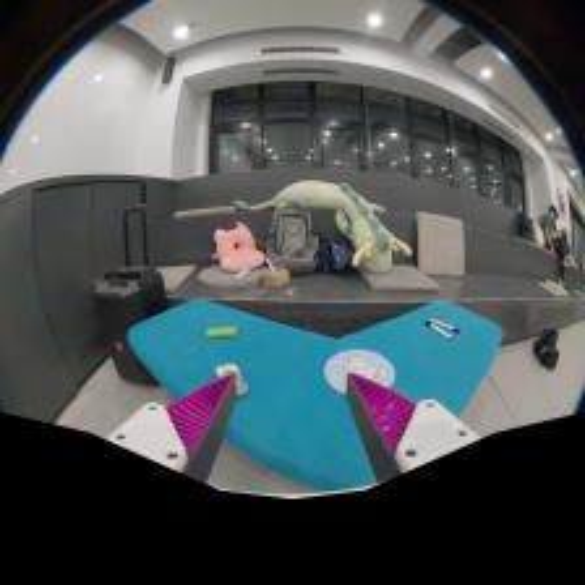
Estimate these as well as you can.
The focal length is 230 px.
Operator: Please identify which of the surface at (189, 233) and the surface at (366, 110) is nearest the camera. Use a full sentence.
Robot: In this photo, of the surface at (189, 233) and the surface at (366, 110), the one closer to the camera is the surface at (189, 233).
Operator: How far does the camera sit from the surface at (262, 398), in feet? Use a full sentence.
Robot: The surface at (262, 398) appears at a camera distance of 1.6 feet.
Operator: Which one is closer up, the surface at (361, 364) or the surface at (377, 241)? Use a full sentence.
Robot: Weighing the surface at (361, 364) against the surface at (377, 241) for camera distance, the nearer is the surface at (361, 364).
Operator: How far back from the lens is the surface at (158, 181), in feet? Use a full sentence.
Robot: Seen from the camera, the surface at (158, 181) lies at a depth of 5.1 feet.
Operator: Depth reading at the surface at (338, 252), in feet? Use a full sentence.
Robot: In camera coordinates, the surface at (338, 252) has a depth of 4.5 feet.
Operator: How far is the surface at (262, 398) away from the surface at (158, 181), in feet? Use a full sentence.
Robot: The distance from the surface at (262, 398) to the surface at (158, 181) is 6.3 feet.
